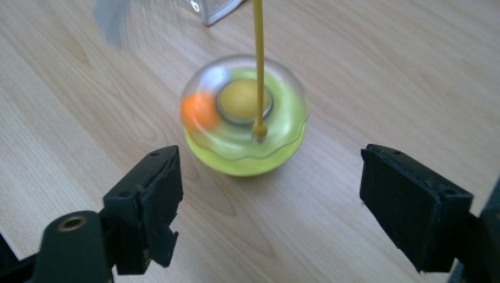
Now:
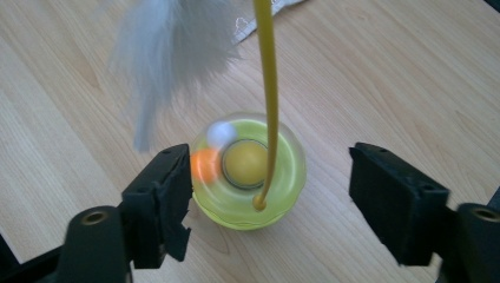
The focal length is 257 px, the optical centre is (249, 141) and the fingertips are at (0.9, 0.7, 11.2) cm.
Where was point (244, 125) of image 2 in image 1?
[238, 66]
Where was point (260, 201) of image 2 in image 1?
[258, 124]
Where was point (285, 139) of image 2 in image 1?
[282, 75]
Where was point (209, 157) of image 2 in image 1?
[202, 99]
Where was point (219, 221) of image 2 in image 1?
[220, 164]
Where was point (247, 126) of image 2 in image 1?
[241, 67]
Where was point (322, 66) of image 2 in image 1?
[315, 29]
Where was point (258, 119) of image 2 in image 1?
[253, 61]
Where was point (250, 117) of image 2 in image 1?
[244, 59]
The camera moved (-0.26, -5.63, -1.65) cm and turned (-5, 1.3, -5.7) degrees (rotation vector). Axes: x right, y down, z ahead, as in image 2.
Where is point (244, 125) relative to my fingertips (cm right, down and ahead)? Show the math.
Same point in image 1: (238, 66)
Lens distortion: small
Without the rotation = (238, 66) rotated by (5, -1.3, 5.7) degrees = (241, 40)
Disparity in y = 40 - 125 = -85 px
Pixels from centre = 40 - 141 = -101 px
Depth = (focal length * move down - pixels from centre * move ahead) / disparity = (257 * (-5.63) - (-101) * (-1.65)) / (-85) = (-1446.91 - 166.65) / (-85) = -1613.56 / (-85) = 19.0 cm
Right of the camera = (x - centre x) * depth / focal length = (244 - 249) * 19.0 / 257 = -0.4 cm
Down from the camera = (y - centre y) * depth / focal length = (125 - 141) * 19.0 / 257 = -1.2 cm
Offset = (right, down, depth) - fingertips = (-0.4, -1.2, 19.0) - (0.9, 0.7, 11.2) = (-1.3, -1.9, 7.8) cm
If I closed now, would that point be between the fingertips? no
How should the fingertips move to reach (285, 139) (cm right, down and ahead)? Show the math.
Same point in image 1: (282, 75)
Lens distortion: small
Without the rotation = (282, 75) rotated by (5, -1.3, 5.7) degrees = (285, 54)
Disparity in y = 54 - 139 = -85 px
Pixels from centre = 54 - 141 = -87 px
Depth = (focal length * move down - pixels from centre * move ahead) / disparity = (257 * (-5.63) - (-87) * (-1.65)) / (-85) = (-1446.91 - 143.55) / (-85) = -1590.46 / (-85) = 18.7 cm
Right of the camera = (x - centre x) * depth / focal length = (285 - 249) * 18.7 / 257 = 2.6 cm
Down from the camera = (y - centre y) * depth / focal length = (139 - 141) * 18.7 / 257 = -0.1 cm
Offset = (right, down, depth) - fingertips = (2.6, -0.1, 18.7) - (0.9, 0.7, 11.2) = (1.7, -0.8, 7.5) cm
If I closed now, would that point be between the fingertips? no
